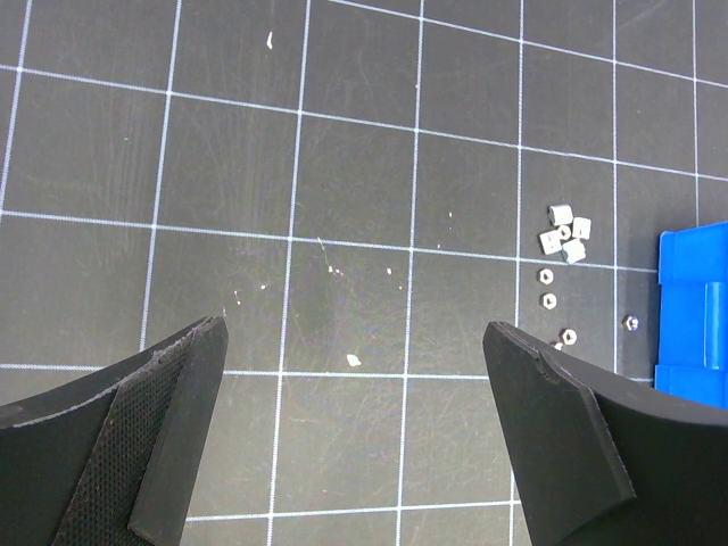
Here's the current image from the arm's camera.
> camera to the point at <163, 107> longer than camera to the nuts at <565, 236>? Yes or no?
no
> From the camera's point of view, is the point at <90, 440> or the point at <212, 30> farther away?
The point at <212, 30> is farther.
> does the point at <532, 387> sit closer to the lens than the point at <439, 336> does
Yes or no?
yes
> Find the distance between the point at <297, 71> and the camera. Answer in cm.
I'd estimate 37.5 cm.
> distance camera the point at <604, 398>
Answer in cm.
8.1 cm, roughly.
